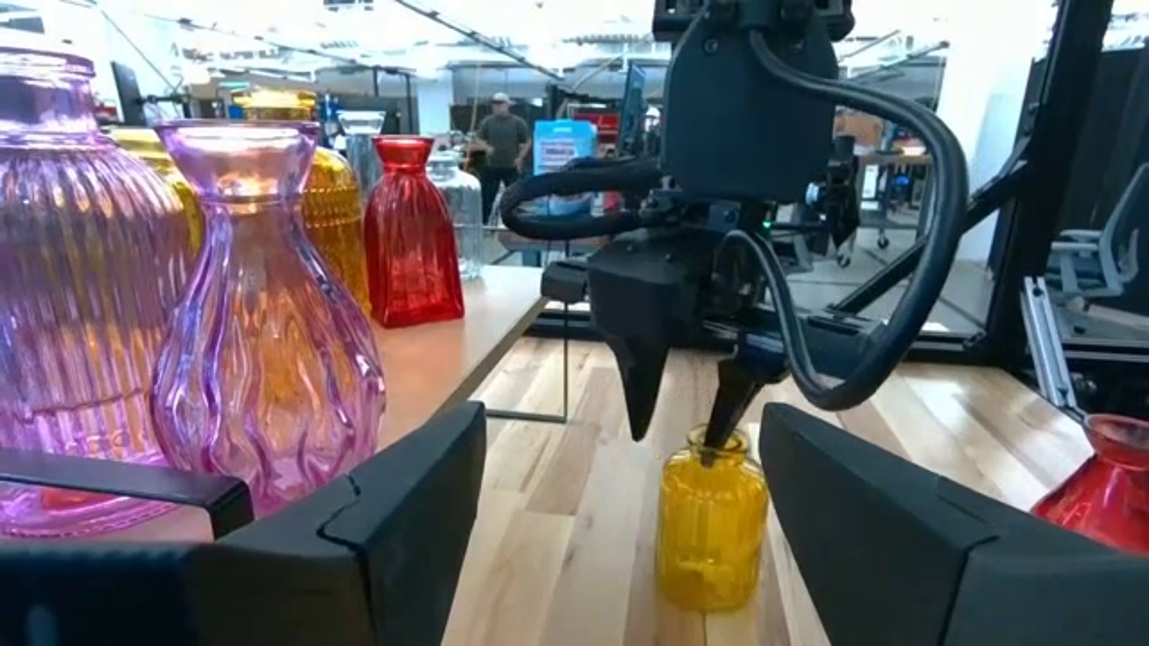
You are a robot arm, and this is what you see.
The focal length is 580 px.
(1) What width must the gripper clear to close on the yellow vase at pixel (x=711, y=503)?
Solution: 5.8 centimetres
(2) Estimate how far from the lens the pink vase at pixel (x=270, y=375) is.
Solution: 15.3 centimetres
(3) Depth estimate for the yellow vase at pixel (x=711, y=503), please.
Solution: 30.9 centimetres
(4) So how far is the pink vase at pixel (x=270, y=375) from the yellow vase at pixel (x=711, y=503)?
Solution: 23.2 centimetres
